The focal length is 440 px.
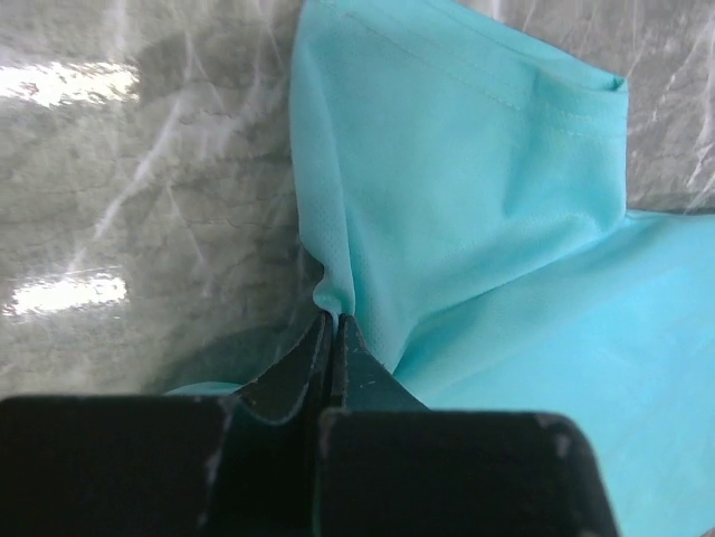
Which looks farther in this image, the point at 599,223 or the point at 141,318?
the point at 599,223

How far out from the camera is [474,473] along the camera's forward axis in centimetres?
3.0

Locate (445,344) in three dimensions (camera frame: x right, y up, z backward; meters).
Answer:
(0.038, -0.031, -0.188)

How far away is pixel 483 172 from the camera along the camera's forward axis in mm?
173

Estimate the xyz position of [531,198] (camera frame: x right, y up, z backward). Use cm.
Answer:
(7.3, 3.0, -18.1)

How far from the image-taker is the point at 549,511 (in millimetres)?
29

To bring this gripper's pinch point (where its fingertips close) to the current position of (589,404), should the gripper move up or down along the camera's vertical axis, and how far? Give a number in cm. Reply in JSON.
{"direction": "down", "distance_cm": 5.6}

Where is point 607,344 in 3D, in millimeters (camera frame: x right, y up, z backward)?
(132, -38, -228)

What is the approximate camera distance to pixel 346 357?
102mm

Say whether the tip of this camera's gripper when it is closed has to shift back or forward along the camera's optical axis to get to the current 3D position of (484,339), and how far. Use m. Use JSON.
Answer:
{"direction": "forward", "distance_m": 0.042}

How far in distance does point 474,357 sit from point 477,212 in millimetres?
64

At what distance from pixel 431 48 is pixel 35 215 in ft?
0.454

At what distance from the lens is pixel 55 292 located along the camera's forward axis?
0.456ft

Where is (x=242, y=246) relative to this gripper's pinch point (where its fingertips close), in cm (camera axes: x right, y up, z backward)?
(-3.4, 2.6, -0.5)

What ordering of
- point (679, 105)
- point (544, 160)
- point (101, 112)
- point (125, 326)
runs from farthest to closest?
point (679, 105), point (544, 160), point (125, 326), point (101, 112)

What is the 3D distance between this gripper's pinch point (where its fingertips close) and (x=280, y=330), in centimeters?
3.2

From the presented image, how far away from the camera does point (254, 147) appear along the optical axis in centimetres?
14.4

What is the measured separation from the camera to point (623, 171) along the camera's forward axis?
0.185 metres

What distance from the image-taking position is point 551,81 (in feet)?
0.535

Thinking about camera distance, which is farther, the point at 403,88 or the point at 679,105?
the point at 679,105

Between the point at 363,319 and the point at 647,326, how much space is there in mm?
169

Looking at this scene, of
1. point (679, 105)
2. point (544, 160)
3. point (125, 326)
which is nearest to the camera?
point (125, 326)

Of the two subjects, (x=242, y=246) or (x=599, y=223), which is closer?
(x=242, y=246)

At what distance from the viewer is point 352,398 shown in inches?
3.06

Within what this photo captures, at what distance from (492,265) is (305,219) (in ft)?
0.276

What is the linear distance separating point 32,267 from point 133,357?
4.3 centimetres

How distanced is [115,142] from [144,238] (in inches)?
1.21
